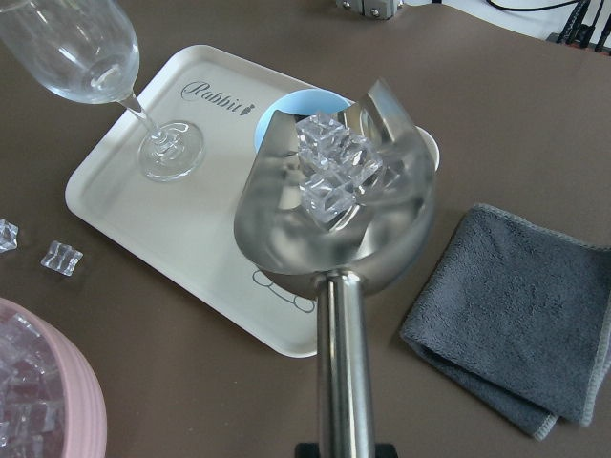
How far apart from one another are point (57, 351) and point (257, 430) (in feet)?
0.477

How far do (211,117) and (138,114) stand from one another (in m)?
0.082

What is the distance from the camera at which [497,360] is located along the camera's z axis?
299 millimetres

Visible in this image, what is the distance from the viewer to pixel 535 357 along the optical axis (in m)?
0.296

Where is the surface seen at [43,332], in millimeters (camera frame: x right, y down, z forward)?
(-169, 67, 282)

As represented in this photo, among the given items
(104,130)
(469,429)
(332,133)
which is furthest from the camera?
(104,130)

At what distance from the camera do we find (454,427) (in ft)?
0.970

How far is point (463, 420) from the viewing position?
29.7 cm

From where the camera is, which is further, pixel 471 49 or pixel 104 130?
pixel 104 130

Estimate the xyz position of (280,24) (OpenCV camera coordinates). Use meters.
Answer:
(-0.029, -0.219, 0.476)

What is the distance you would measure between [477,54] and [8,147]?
0.498 m

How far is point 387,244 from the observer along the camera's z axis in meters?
0.135

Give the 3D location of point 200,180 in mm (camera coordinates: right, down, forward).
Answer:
(-99, -44, 415)

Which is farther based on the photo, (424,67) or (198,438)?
(424,67)

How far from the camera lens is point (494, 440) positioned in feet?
0.947

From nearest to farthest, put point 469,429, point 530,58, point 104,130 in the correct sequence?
point 469,429 < point 530,58 < point 104,130

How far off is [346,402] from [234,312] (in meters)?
0.250

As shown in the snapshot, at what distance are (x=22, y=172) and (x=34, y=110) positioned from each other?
0.274 ft

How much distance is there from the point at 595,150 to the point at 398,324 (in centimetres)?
21.2

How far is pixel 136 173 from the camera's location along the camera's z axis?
1.424 feet

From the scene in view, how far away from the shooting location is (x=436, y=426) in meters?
0.298

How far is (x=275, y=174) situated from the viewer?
0.161 metres

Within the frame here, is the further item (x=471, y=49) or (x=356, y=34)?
(x=356, y=34)
